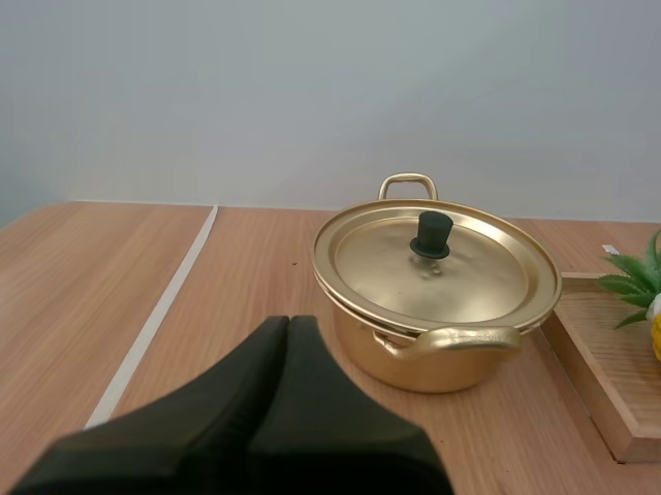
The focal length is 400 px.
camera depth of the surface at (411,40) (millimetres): 400
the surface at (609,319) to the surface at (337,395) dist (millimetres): 346
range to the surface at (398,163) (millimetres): 470
